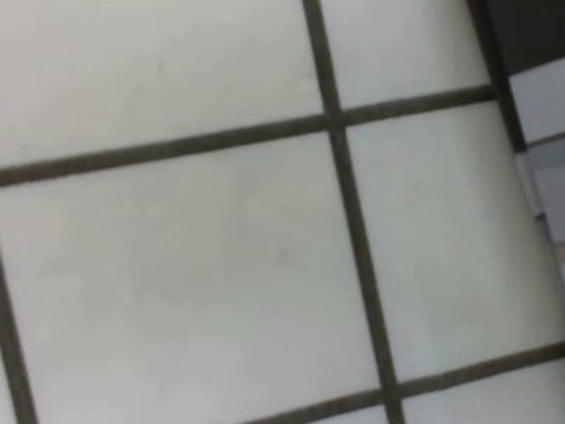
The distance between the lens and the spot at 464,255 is 6.4in.
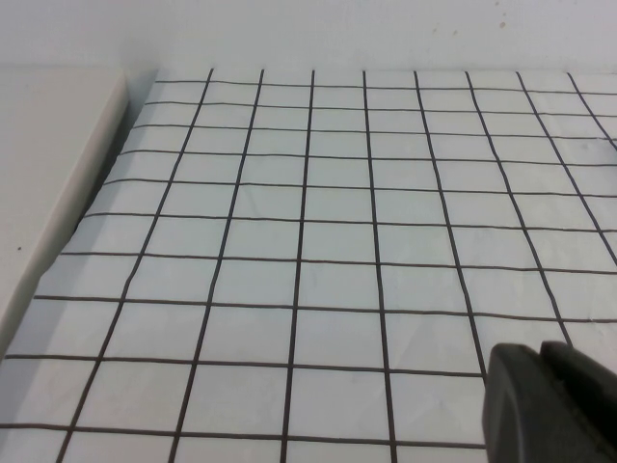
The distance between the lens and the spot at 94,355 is 12.4in.
